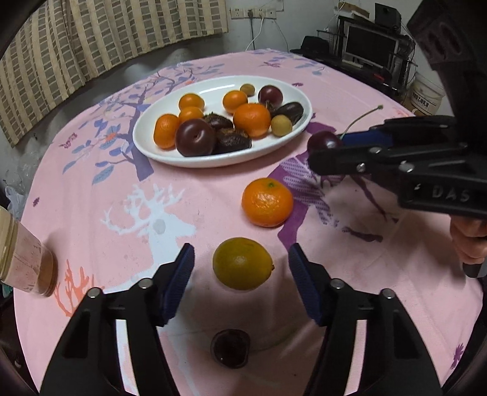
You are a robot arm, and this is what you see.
Prompt: Before grasping, the arm should get the dark cherry near 324,142 into the image centre. Should the camera yaw right or left?
Response: right

Prompt: Scanning this photo from top to bottom, which do you reach first, the orange mandarin near 267,201 or the yellow-green citrus?
Response: the orange mandarin

Prompt: Moving the center of a region of interest from the yellow-green citrus over to the dark cherry near 324,142, is the horizontal move to the left or right?
Response: right

